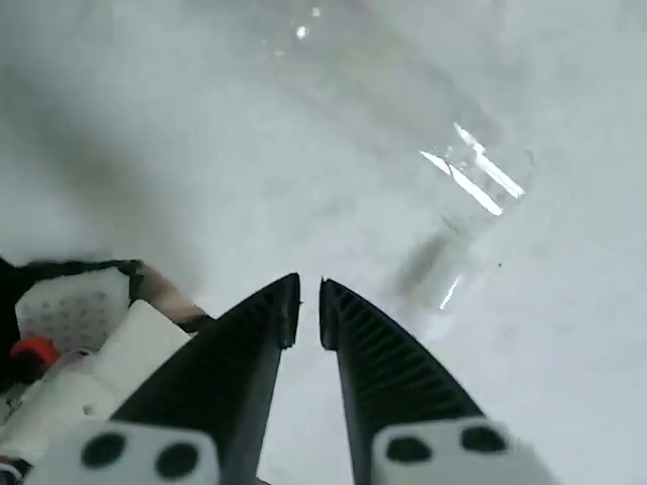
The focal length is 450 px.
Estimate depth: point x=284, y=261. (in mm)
213 mm
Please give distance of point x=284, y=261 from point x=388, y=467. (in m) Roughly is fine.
0.15 m
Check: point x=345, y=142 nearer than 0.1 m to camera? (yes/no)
no
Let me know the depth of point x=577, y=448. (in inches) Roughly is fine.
10 in
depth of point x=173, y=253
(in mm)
218 mm
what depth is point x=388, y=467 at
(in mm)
72 mm
